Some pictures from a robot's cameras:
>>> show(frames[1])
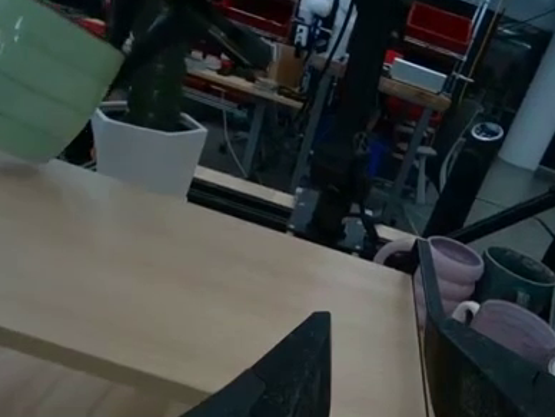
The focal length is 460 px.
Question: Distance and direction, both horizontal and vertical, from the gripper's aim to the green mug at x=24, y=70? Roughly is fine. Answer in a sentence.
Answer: Depth aside, aligning with the green mug at x=24, y=70 needs a move of 22 cm to the left and 7 cm up.

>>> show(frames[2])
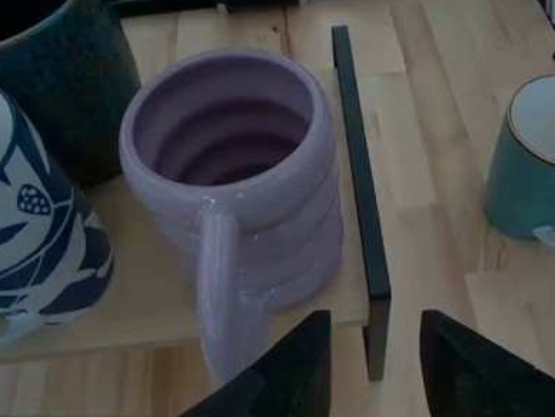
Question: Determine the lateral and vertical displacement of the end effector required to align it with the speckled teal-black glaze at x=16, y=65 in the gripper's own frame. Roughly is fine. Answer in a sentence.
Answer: The in-plane displacement between the gripper axis and the speckled teal-black glaze at x=16, y=65 amounts to 15 cm to the left and 7 cm up.

